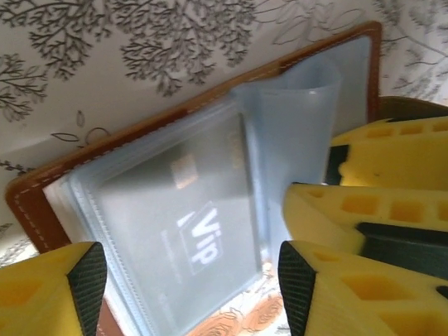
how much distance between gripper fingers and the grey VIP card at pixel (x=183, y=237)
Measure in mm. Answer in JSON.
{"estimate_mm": 25}
